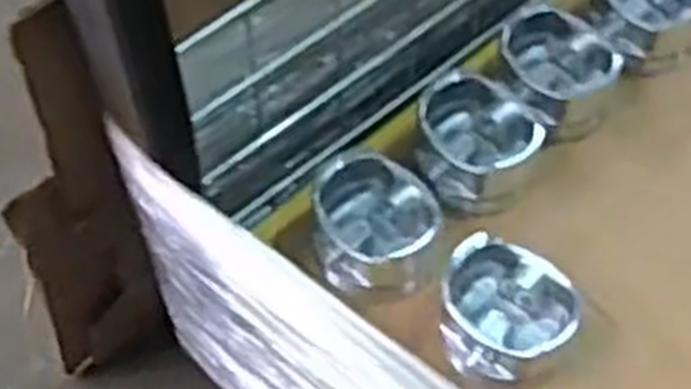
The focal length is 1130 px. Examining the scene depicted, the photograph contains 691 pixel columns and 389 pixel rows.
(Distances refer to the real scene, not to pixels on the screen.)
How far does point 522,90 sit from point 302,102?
0.139 m

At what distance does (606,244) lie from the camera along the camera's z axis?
0.679m

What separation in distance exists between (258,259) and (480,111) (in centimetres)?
20.6

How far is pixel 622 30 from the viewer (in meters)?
0.727

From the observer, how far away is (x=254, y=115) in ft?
2.124

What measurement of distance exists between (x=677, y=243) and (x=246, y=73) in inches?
11.07

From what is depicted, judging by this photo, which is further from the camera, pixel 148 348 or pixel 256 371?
pixel 148 348

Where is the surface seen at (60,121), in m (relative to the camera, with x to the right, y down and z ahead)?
(-0.138, -0.035, 0.551)

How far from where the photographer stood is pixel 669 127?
28.60 inches

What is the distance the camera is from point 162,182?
1.805 ft

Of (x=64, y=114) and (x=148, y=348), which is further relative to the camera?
(x=148, y=348)

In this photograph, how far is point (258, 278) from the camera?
56.2cm

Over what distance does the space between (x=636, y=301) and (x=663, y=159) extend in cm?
10.5

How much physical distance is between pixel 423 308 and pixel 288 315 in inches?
4.78

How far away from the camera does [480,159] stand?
673mm

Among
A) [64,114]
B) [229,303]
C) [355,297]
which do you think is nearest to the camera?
[64,114]

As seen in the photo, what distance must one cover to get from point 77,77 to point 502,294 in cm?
26.3

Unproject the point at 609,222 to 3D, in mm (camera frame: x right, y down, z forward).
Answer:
(162, 17, 688)

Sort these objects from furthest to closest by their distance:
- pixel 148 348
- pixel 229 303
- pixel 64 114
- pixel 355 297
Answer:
pixel 148 348
pixel 355 297
pixel 229 303
pixel 64 114

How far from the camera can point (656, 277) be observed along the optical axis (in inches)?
26.30

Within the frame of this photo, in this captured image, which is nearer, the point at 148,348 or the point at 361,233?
the point at 361,233

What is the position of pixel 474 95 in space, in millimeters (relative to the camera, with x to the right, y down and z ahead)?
(80, -61, 700)

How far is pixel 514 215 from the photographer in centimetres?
68.9
